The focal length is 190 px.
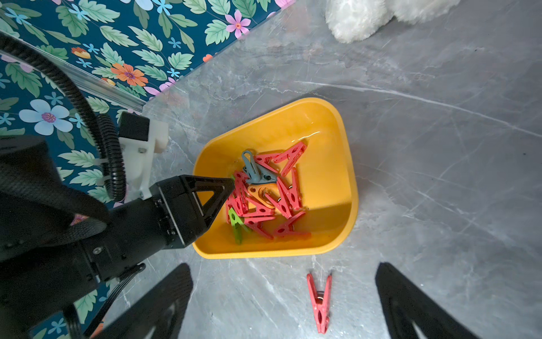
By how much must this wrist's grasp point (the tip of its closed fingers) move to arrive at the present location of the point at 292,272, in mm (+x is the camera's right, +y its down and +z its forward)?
(19, 84, 160)

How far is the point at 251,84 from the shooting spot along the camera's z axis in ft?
1.263

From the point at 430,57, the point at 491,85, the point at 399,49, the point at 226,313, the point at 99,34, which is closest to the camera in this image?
the point at 491,85

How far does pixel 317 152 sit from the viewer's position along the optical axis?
274 millimetres

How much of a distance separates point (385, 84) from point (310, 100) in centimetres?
10.7

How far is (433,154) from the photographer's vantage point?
208mm

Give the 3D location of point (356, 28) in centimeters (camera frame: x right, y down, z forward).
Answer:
(9.7, -15.9, 23.6)

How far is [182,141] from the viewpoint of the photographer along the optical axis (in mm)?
468

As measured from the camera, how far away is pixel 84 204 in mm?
125

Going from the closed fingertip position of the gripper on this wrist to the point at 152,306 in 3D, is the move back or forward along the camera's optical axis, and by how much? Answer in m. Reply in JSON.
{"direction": "back", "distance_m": 0.022}

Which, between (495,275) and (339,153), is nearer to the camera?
(495,275)

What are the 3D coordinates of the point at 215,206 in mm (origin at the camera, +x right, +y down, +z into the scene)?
(-71, 44, 214)

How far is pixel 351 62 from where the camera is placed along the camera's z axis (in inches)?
11.08

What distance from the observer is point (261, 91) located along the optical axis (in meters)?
0.364

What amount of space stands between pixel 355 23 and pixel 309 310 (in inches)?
13.14

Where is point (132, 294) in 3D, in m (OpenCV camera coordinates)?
(-0.331, 0.273, 0.429)

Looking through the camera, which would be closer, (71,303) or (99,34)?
(71,303)

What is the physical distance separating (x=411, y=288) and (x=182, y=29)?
58.2 centimetres

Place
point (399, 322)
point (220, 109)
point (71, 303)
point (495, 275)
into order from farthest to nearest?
point (220, 109), point (495, 275), point (71, 303), point (399, 322)

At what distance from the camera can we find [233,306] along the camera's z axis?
11.41 inches

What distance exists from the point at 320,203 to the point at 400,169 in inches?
3.96

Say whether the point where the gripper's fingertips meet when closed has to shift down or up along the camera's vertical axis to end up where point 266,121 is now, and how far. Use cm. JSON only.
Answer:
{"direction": "up", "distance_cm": 10.9}

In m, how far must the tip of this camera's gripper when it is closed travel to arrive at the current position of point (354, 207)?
0.107

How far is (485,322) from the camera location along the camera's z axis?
0.163m

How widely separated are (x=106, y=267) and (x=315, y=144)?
0.249 m

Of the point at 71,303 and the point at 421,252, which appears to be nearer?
the point at 71,303

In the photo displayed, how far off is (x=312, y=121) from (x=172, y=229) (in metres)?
0.205
